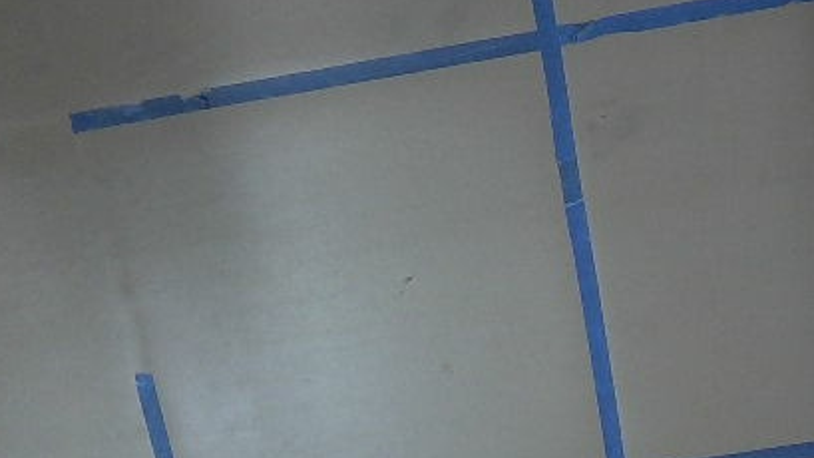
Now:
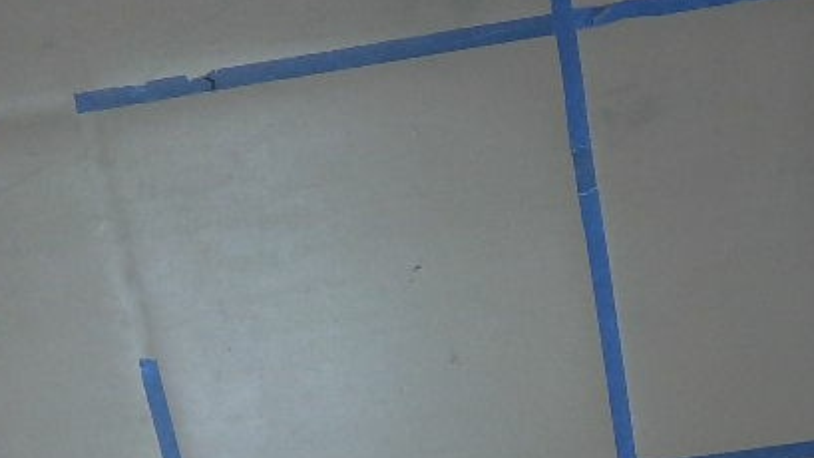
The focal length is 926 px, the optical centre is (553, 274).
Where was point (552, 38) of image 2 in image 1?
[537, 54]
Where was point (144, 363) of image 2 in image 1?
[140, 377]
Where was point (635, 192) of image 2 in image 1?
[620, 202]
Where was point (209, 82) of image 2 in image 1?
[203, 101]
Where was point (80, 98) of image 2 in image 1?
[76, 118]
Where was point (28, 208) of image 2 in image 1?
[26, 226]
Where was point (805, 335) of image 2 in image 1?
[788, 340]
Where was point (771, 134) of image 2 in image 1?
[751, 145]
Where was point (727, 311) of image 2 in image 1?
[712, 318]
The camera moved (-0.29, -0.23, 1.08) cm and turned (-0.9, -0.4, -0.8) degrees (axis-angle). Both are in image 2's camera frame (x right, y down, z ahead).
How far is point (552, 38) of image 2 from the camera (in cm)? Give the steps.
Same point in image 1: (537, 54)
Lens distortion: small
With the camera's turn undone = (537, 54) rotated by (0.9, 0.4, 0.8) degrees = (547, 38)
Parallax in x = 547 - 552 = -5 px, too small to triangulate
Depth by eye: about 45.5 cm
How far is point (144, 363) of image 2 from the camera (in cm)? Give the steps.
Same point in image 1: (140, 377)
Lens distortion: small
With the camera's turn undone = (140, 377) rotated by (0.9, 0.4, 0.8) degrees = (147, 356)
Parallax in y = 356 - 363 = -7 px, too small to triangulate
Depth by eye: about 49.8 cm
